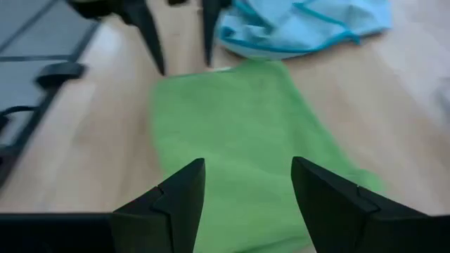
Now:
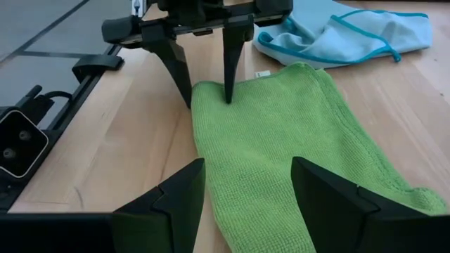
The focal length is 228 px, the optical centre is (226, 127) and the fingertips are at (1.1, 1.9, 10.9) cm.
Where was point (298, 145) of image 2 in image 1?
[257, 140]
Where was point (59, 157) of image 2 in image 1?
[21, 175]
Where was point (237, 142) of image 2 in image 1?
[197, 142]
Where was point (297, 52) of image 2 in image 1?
[258, 44]
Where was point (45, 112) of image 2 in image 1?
[1, 130]
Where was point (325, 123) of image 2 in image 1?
[283, 115]
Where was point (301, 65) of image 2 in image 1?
[261, 58]
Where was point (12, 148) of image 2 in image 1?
out of view
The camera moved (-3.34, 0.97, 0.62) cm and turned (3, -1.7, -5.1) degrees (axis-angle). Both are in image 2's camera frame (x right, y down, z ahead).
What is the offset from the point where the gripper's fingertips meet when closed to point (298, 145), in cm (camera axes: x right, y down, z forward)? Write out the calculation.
Match in image 1: (257, 140)
Lens distortion: small
Without the rotation = (257, 140) rotated by (-3, 1.7, 5.1) degrees = (262, 155)
Shift in x = 262 - 298 = -36 px
Pixels from centre = 262 - 226 = 36 px
Depth = (focal length * move right - pixels from centre * move ahead) / shift = (228 * (-3.34) - 36 * 0.62) / (-36) = (-761.52 - 22.32) / (-36) = -783.84 / (-36) = 21.8 cm
Right of the camera = (x - centre x) * depth / focal length = (298 - 226) * 21.8 / 228 = 6.9 cm
Down from the camera = (y - centre y) * depth / focal length = (145 - 127) * 21.8 / 228 = 1.7 cm
From the fingertips = (right, down, depth) - fingertips = (6.9, 1.7, 21.8) - (1.1, 1.9, 10.9) = (5.8, -0.2, 10.9) cm
Between the fingers? no
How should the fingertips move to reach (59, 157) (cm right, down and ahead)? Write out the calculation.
Match in image 1: (21, 175)
Lens distortion: small
Without the rotation = (21, 175) rotated by (-3, 1.7, 5.1) degrees = (27, 168)
Shift in x = 27 - 59 = -32 px
Pixels from centre = 27 - 226 = -199 px
Depth = (focal length * move right - pixels from centre * move ahead) / shift = (228 * (-3.34) - (-199) * 0.62) / (-32) = (-761.52 - (-123.38)) / (-32) = -638.14 / (-32) = 19.9 cm
Right of the camera: about -14.7 cm
Down from the camera: about 2.7 cm
From the fingertips = (right, down, depth) - fingertips = (-14.7, 2.7, 19.9) - (1.1, 1.9, 10.9) = (-15.8, 0.8, 9.0) cm
Between the fingers? no
